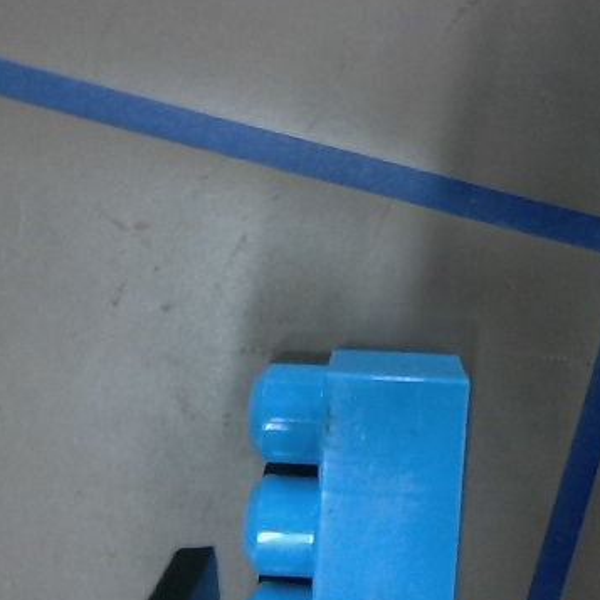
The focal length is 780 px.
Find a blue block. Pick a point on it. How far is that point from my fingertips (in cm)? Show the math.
Where the fingertips would meet: pixel (461, 558), depth ~ 16.0 cm
Blue block: pixel (368, 528), depth ~ 20.3 cm
Ahead = object depth - fingertip depth = 20.3 - 16.0 = 4.3 cm
Right of the fingertips ~ -2.1 cm
Down from the fingertips ~ 0.8 cm
Straight-line distance = sqrt(ahead**2 + right**2 + down**2) = sqrt(4.3**2 + (-2.1)**2 + 0.8**2) = 4.9 cm
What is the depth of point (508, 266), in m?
0.226
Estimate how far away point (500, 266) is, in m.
0.226
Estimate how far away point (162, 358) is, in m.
0.226
